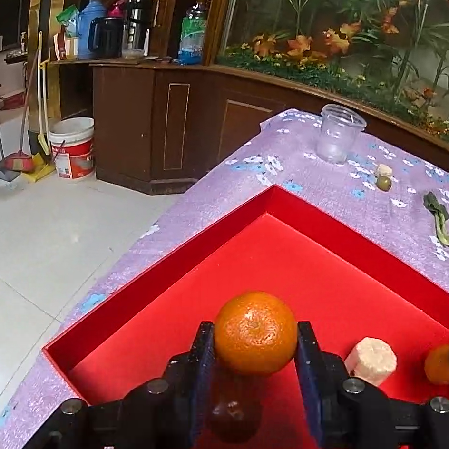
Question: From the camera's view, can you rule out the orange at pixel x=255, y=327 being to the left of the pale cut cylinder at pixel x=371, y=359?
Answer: no

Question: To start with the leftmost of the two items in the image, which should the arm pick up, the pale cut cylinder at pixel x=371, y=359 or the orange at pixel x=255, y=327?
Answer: the orange

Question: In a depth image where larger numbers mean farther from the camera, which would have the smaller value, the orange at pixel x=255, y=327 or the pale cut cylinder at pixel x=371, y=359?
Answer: the orange

